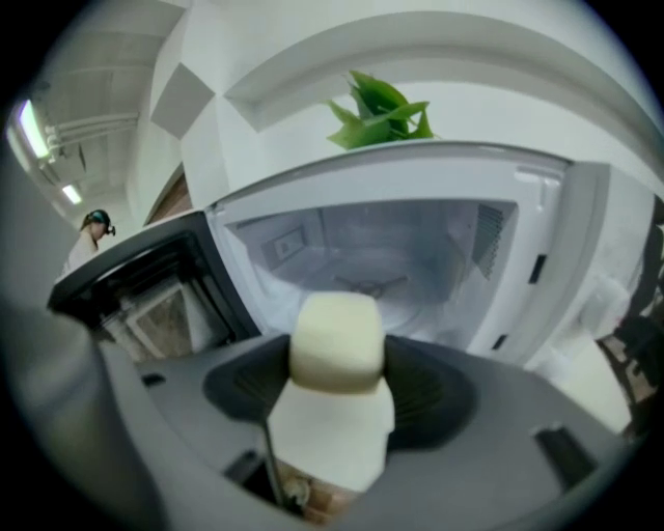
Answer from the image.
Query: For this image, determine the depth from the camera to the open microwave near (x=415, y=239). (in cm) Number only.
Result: 35.4
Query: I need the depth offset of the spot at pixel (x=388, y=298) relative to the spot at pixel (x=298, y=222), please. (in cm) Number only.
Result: -9.4
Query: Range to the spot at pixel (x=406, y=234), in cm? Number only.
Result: 36.2
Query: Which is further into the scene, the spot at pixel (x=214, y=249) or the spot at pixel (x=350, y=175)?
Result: spot at pixel (x=214, y=249)
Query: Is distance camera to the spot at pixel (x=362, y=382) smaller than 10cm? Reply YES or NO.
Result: YES
